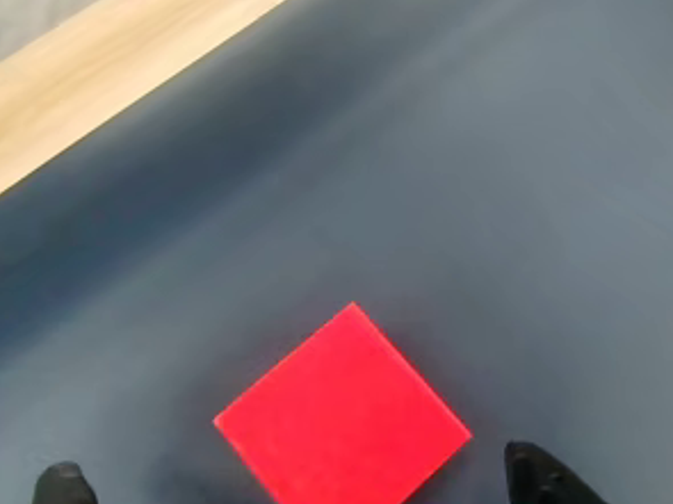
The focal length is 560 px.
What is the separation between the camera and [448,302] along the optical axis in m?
0.139

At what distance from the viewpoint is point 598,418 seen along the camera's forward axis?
0.415 ft

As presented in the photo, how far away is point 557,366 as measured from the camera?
0.131m

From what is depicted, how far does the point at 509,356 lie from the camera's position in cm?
13.3

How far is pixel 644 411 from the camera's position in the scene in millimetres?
125

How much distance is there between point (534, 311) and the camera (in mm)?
136

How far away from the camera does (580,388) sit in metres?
0.129

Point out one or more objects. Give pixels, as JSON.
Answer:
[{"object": "pale wooden strip", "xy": [153, 30]}]
